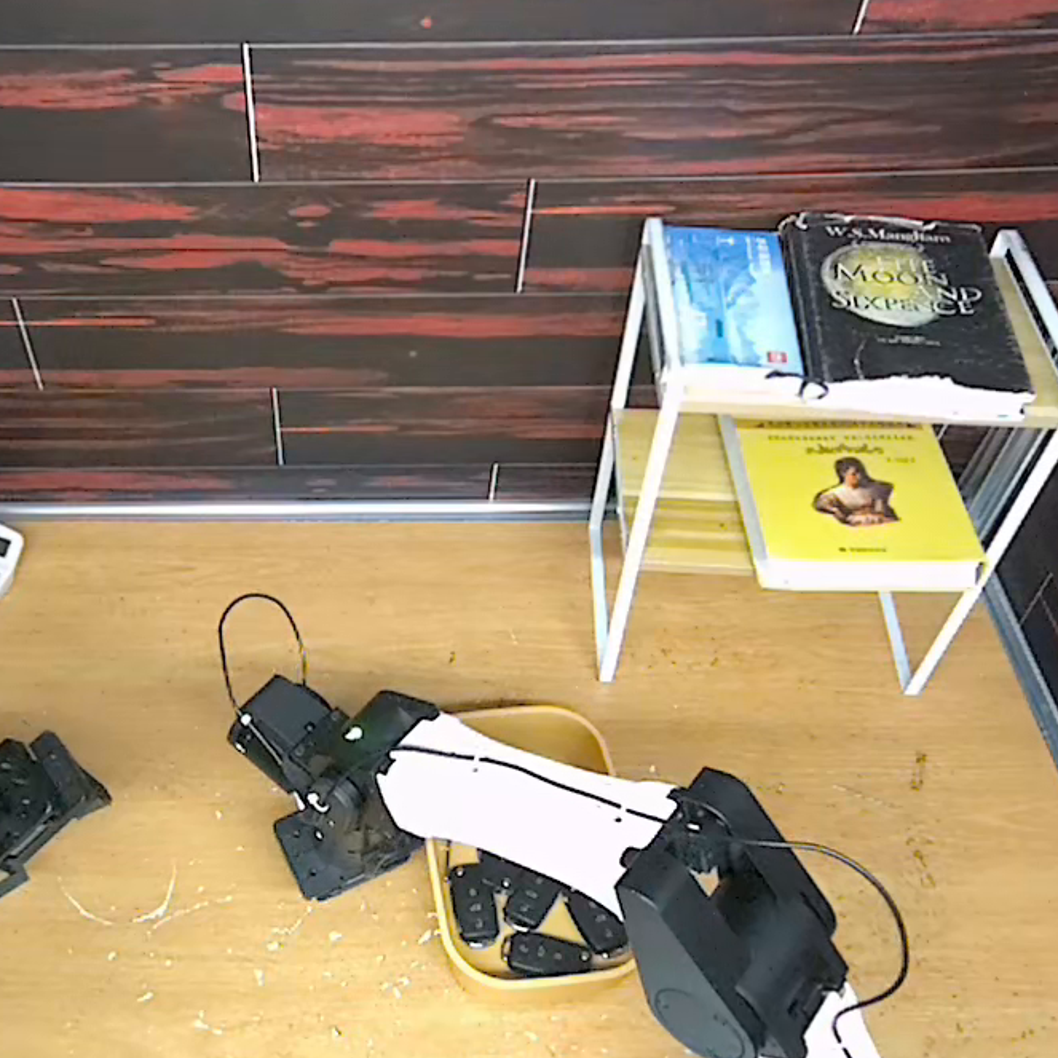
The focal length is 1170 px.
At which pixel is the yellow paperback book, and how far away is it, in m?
(825, 503), 0.972 m
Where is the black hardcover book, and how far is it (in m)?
(872, 297), 0.890 m
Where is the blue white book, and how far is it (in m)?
(730, 308), 0.891 m
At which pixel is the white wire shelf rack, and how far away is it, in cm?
(860, 412), 83.4 cm
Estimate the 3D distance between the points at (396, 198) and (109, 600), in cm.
47.6
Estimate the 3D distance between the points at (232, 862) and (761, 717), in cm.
49.9
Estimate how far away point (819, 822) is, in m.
1.005
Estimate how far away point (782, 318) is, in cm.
88.1
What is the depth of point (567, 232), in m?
0.991
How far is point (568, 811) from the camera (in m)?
0.619
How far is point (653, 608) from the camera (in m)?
1.149
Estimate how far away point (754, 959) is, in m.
0.601
